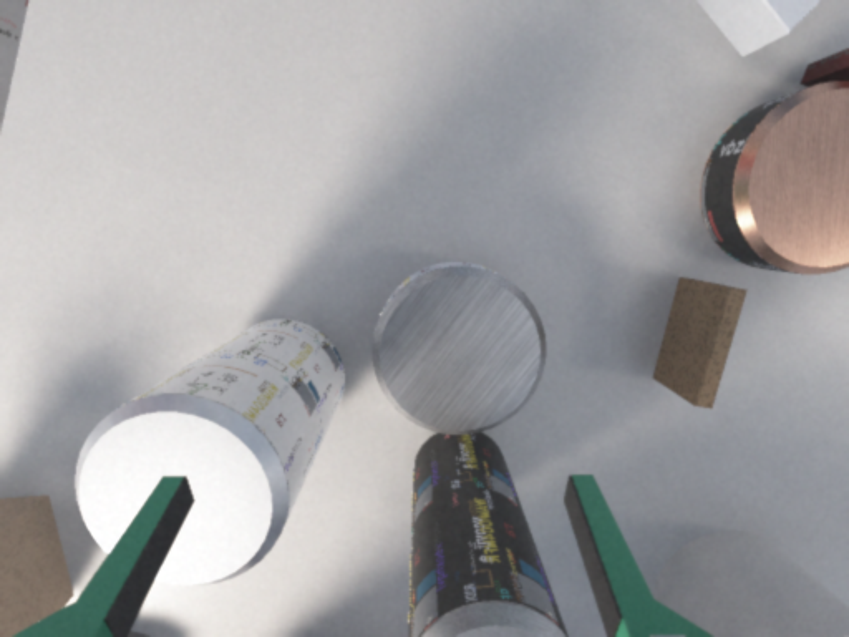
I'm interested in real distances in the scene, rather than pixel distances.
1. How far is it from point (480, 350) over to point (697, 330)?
4.2 inches.
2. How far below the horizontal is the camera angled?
79°.
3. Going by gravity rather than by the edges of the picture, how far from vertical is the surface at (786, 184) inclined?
90°.
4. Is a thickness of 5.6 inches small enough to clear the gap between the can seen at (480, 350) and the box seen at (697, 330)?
Nope.
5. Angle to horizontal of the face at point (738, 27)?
90°.
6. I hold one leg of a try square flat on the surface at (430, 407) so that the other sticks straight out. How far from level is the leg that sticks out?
90°.
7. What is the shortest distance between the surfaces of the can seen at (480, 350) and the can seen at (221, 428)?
0.8 inches.
